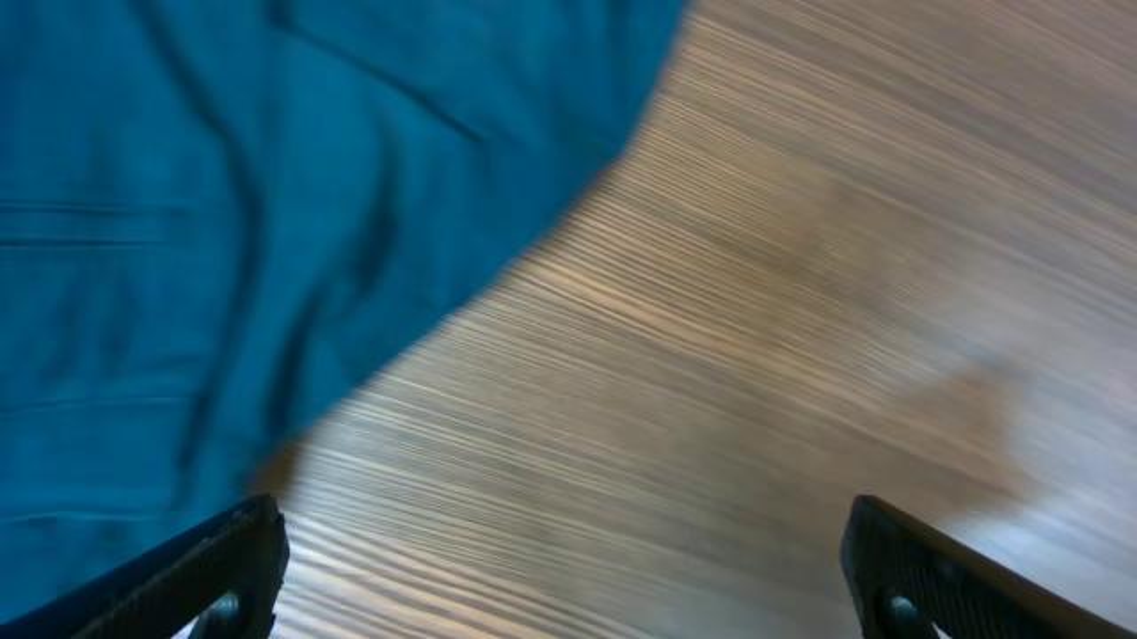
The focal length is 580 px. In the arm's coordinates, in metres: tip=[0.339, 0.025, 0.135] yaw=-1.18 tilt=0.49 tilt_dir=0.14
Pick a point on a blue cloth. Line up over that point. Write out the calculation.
Blue cloth: at (290, 162)
Where the gripper would land: (521, 408)
Gap right in the picture ~ -0.087 m
Gap up in the picture ~ 0.093 m
Picture right, in the arm's axes = (cos(yaw), sin(yaw)) = (cos(-1.18), sin(-1.18)) = (0.381, -0.925)
Picture up, in the arm's axes = (-sin(yaw), cos(yaw)) = (0.925, 0.381)
Move = gap right * picture right + gap up * picture up = -0.087 * (0.381, -0.925) + 0.093 * (0.925, 0.381) = (0.053, 0.116) m
Target = tip + move = (0.339, 0.025) + (0.053, 0.116) = (0.392, 0.141) m
Distance to move = sqrt(0.053**2 + 0.116**2) = 0.128 m
Lined up already (within 0.02 m)? 0.128 >= 0.02, so no
